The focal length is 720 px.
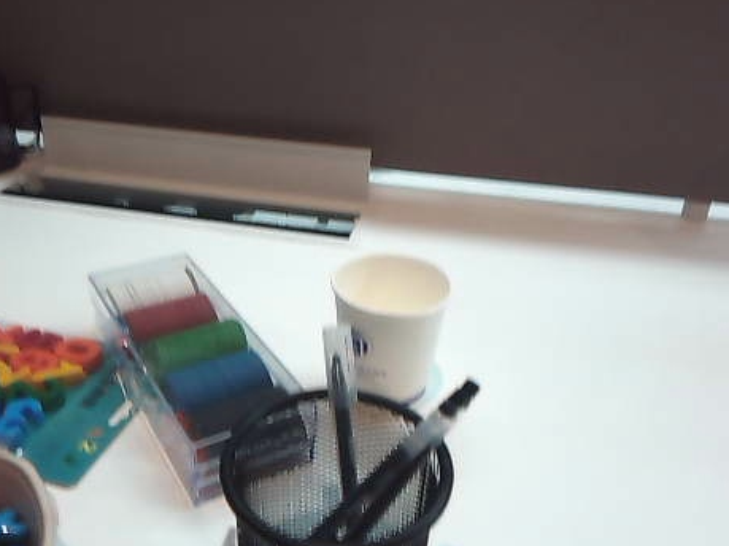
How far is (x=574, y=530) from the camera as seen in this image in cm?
38.0

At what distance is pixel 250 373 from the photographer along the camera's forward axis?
42.1 cm

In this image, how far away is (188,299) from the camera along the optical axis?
0.49 metres

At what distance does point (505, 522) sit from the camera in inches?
15.07

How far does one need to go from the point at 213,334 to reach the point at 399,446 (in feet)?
0.68

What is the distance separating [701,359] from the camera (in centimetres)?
52.5

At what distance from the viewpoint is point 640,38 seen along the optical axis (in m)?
0.65

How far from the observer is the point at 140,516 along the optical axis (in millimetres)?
371

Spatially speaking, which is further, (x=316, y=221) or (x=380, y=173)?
(x=380, y=173)

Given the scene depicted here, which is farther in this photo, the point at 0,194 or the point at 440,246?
the point at 0,194

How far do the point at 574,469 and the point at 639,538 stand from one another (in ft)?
0.17

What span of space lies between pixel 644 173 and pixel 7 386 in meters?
0.59

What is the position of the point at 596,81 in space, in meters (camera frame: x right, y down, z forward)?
(0.210, -0.174, 0.679)

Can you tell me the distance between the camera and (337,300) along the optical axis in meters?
0.42

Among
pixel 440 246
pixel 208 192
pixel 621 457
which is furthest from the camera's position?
pixel 208 192

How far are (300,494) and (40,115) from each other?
2.137 feet

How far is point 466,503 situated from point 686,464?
0.451ft

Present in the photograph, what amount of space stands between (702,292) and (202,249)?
42.3 cm

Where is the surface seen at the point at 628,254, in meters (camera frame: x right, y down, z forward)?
(0.235, -0.016, 0.666)

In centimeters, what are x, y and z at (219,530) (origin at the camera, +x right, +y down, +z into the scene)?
(-7.5, 13.3, 36.6)

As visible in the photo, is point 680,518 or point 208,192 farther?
point 208,192

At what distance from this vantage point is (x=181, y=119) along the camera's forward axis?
30.77 inches

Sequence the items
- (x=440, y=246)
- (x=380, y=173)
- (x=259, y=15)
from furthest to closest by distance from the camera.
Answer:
(x=380, y=173) → (x=259, y=15) → (x=440, y=246)
